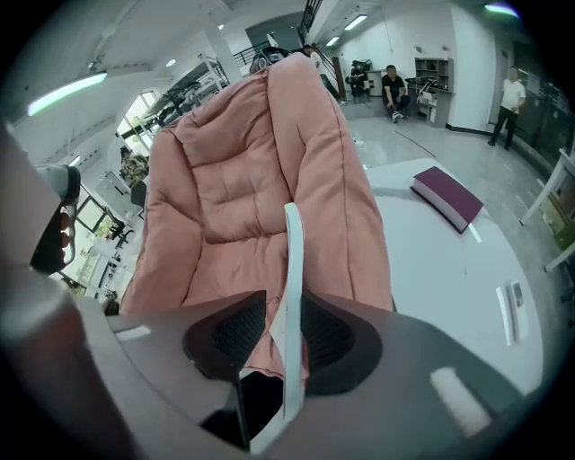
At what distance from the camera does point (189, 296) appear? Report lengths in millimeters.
Its depth is about 337 mm.

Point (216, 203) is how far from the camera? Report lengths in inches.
Around 17.2 in.

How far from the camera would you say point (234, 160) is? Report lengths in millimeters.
Somewhere near 396 mm.

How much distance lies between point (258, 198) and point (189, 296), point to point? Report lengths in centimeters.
It's about 37.4 cm.

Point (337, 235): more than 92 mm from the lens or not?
yes

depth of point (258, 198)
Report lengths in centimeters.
The camera is 39.9 cm from point (258, 198).

